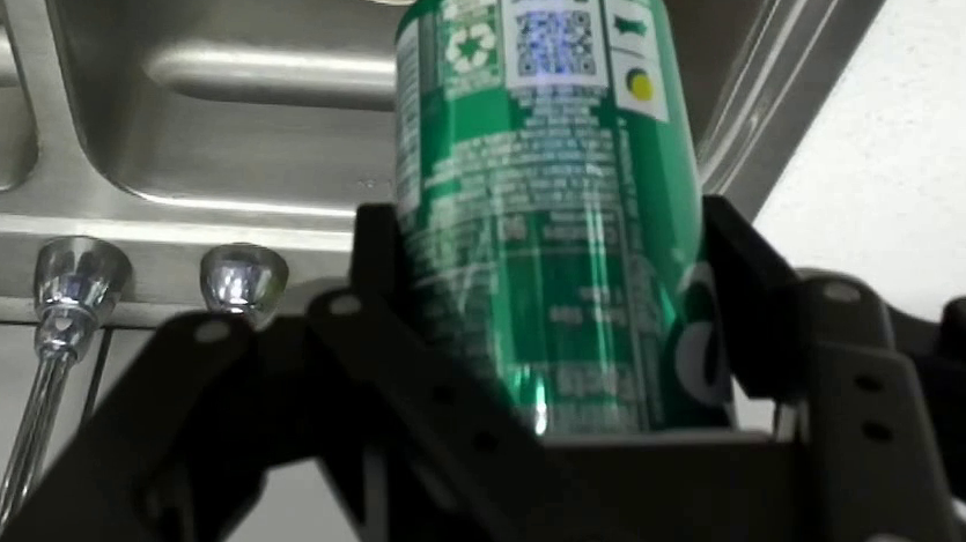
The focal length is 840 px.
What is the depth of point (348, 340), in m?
0.109
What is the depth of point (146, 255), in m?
0.546
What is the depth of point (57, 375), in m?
0.493
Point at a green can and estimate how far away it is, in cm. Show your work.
Location: (552, 131)
Endpoints: (398, 202), (700, 191)
Span in the image = √((700 − 398)² + (202 − 191)²) = 302 px
Physical span ≈ 5.2 cm
Depth = focal length × physical span / span in the image = 840 × 5.2 / 302 = 14.5 cm
